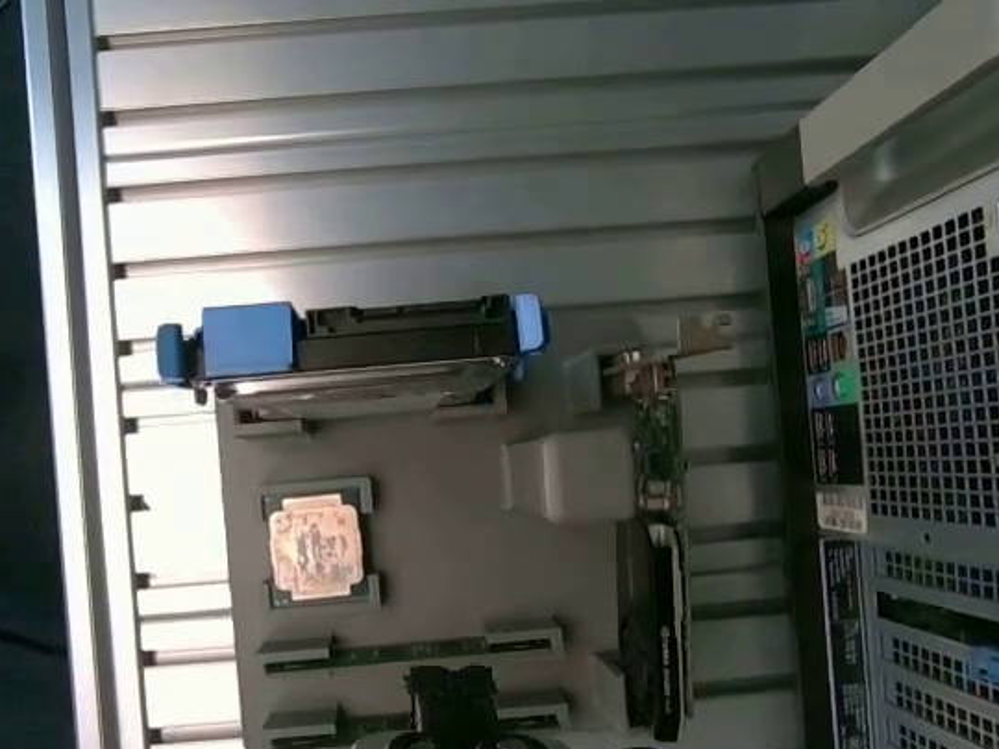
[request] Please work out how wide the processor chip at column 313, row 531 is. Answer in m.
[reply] 0.044 meters.
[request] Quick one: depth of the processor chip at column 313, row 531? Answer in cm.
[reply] 35.1 centimeters.
